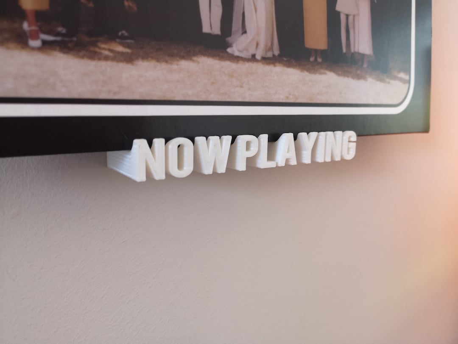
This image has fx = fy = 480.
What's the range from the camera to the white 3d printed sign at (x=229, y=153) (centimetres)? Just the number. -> 26.3
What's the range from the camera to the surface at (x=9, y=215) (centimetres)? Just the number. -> 23.1
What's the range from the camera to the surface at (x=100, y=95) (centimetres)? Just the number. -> 22.2
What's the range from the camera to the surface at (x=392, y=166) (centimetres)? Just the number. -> 38.8
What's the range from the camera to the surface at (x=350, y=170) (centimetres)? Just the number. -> 35.8
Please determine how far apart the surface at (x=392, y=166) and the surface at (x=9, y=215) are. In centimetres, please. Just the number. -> 28.6
